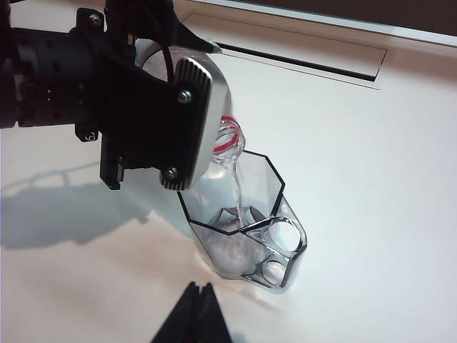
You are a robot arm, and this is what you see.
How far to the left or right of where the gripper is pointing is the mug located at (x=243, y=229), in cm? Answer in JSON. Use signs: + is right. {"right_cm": 1.4}
